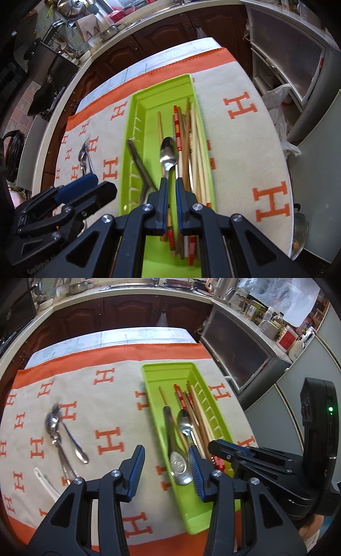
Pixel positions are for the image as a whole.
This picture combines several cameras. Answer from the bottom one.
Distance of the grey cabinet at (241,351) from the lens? The camera is 55.7 cm from the grey cabinet at (241,351).
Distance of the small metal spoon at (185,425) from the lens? The camera is 21.6 cm from the small metal spoon at (185,425).
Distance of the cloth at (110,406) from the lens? The camera is 22.3 cm from the cloth at (110,406).
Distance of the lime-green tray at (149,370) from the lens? The camera is 24.1 cm from the lime-green tray at (149,370).
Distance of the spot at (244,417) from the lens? The camera is 25.7 cm from the spot at (244,417).
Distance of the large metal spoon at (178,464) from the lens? The camera is 18.8 cm from the large metal spoon at (178,464).
